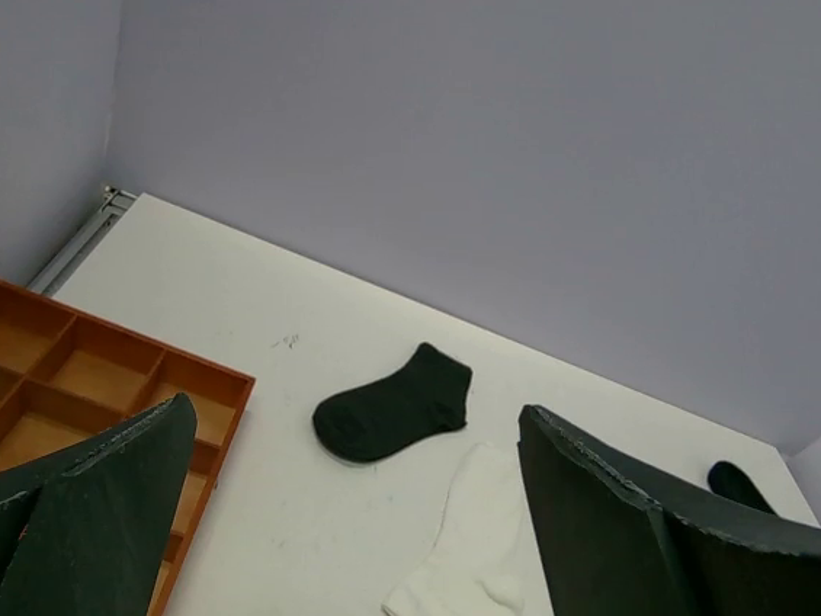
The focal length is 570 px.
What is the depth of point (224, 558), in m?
0.468
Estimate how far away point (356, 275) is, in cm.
82.1
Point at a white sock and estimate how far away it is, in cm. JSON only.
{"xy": [458, 605], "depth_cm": 52.4}
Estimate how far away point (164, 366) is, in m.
0.539
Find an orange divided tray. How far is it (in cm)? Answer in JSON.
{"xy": [22, 375], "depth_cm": 45.1}
